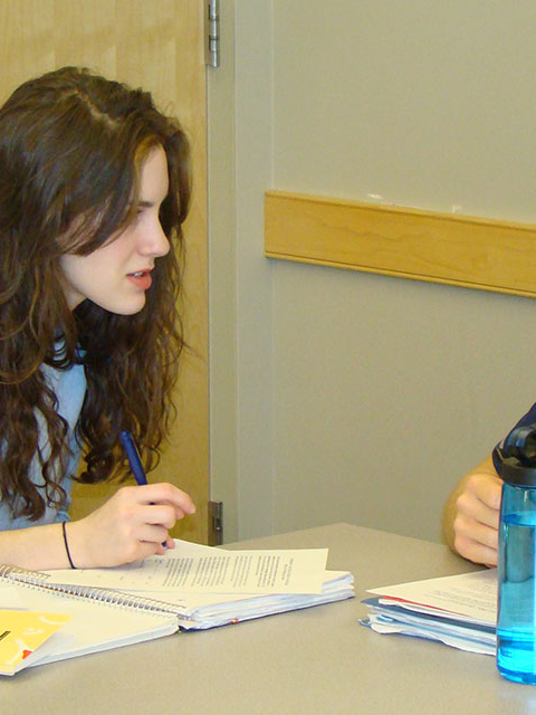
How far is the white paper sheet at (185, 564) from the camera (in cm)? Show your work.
Edges: (43, 573), (323, 580)
Real size ~ 33.9 cm
Size in the image = sqrt((323 - 43)**2 + (580 - 573)**2) = 280 px
Focal length ~ 2510 px
Distance = focal length * real size / size in the image = 2510 * 33.9 / 280 = 303.9 cm
